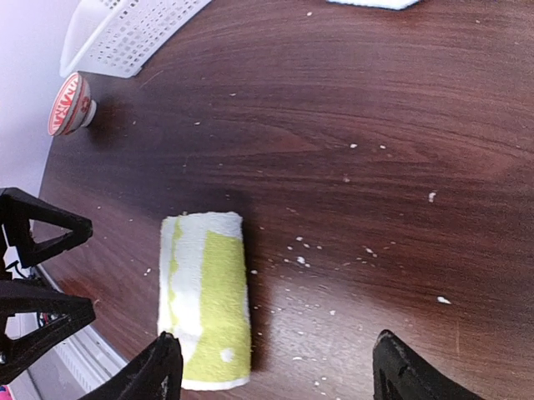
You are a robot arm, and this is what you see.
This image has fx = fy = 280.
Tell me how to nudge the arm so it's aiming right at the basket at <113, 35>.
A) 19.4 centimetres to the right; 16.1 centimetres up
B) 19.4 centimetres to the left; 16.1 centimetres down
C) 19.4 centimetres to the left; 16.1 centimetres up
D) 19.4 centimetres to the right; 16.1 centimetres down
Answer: C
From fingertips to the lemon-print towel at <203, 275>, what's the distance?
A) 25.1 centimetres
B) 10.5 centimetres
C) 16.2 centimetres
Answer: B
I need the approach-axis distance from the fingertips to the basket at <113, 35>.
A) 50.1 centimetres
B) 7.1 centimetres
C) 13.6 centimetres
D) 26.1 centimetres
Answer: D
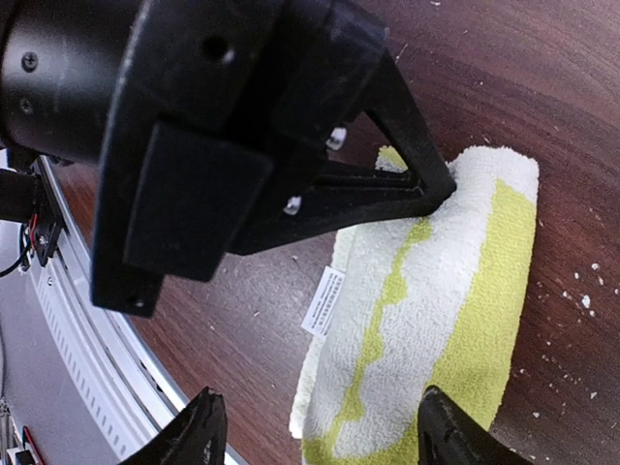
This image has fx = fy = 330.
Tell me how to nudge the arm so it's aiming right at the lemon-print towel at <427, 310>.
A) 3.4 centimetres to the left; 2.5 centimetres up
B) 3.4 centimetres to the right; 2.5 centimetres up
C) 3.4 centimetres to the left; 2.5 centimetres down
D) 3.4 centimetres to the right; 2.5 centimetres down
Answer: B
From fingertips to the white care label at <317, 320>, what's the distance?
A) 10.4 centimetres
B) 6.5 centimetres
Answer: B
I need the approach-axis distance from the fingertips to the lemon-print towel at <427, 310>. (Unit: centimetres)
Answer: 1.7 centimetres
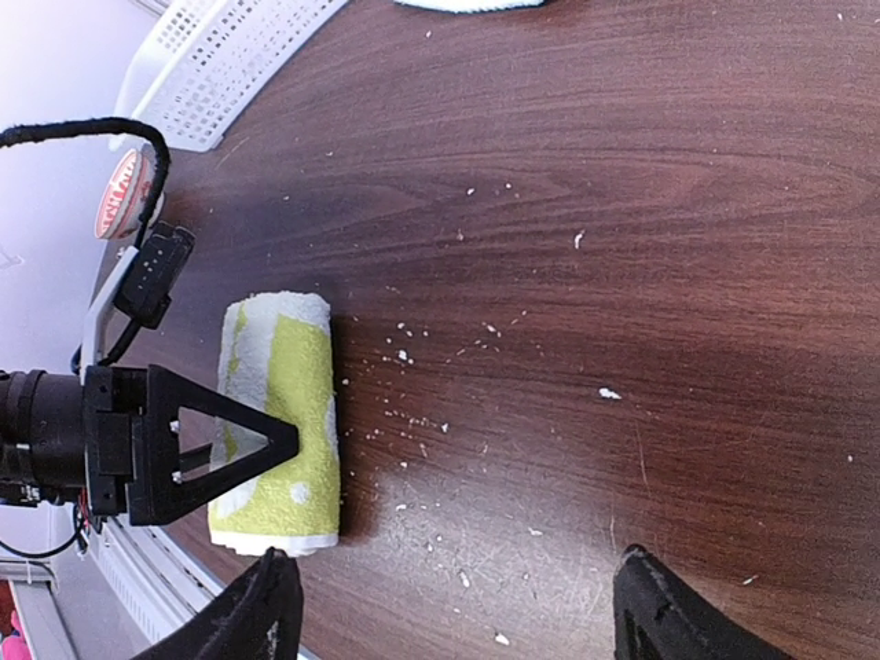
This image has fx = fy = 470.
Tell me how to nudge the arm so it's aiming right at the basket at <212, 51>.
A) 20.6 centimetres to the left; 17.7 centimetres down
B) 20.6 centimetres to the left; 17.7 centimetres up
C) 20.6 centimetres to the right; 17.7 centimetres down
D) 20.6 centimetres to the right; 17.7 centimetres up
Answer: B
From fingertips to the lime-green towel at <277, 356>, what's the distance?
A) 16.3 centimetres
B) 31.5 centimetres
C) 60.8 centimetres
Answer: A
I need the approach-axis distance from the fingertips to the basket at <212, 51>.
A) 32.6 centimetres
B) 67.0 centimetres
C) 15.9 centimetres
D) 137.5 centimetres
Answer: A
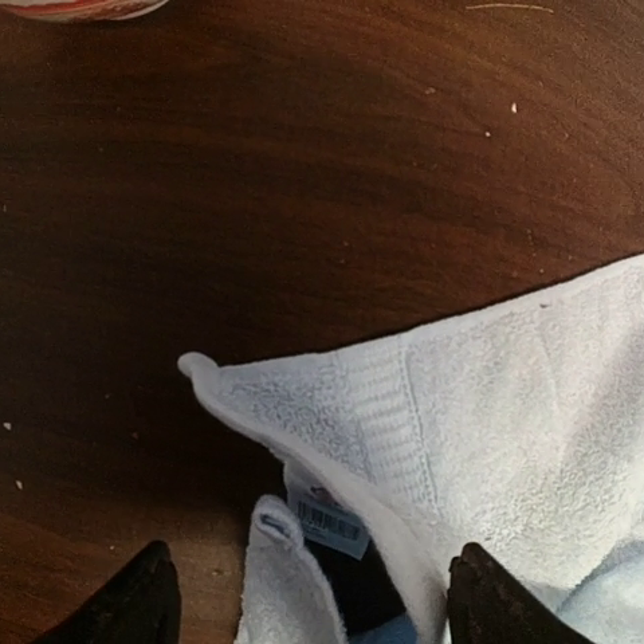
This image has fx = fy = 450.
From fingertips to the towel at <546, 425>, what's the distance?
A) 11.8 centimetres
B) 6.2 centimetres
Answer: A
